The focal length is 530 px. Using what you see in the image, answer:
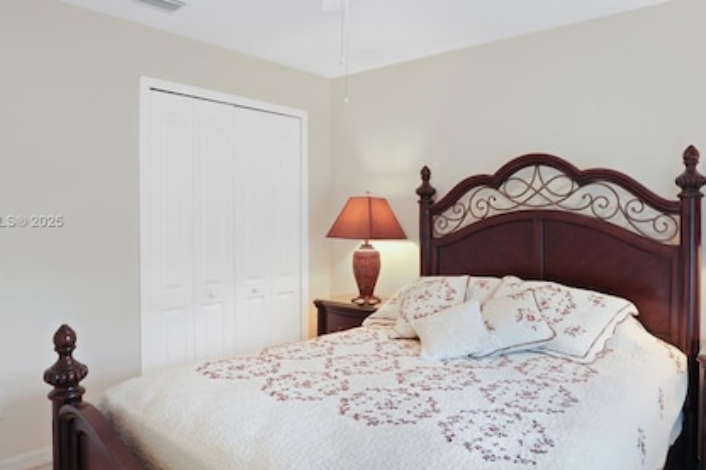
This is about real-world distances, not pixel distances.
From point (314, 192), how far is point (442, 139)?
1150mm

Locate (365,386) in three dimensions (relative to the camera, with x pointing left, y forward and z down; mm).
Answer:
(-50, 1869, 528)

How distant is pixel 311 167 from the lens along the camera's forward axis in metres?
4.19

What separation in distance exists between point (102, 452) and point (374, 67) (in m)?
3.11

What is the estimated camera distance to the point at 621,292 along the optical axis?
2.68 metres

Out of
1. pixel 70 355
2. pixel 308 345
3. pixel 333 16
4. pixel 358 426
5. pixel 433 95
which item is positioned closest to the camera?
pixel 358 426

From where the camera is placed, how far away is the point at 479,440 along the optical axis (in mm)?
1392

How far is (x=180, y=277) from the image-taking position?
3441 millimetres

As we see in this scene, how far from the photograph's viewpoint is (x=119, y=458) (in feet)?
5.25

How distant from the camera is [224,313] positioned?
3.67 metres

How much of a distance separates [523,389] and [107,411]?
1437 millimetres

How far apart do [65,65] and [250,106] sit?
1.16 m

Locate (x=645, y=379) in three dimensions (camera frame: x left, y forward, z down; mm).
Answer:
(-1142, 1996, 560)

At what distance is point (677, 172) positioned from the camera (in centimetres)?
263

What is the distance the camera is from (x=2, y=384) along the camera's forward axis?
279 centimetres

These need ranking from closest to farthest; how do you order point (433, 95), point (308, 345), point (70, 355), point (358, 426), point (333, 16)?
point (358, 426) → point (70, 355) → point (308, 345) → point (333, 16) → point (433, 95)

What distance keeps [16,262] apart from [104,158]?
0.71 meters

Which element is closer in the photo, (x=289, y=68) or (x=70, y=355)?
(x=70, y=355)

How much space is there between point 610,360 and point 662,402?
250 mm

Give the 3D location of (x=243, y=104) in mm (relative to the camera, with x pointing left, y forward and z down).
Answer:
(750, 3718, -912)

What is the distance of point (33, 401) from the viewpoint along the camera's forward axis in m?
2.90

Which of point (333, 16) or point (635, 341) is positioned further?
point (333, 16)

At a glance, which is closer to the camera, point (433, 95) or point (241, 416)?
point (241, 416)
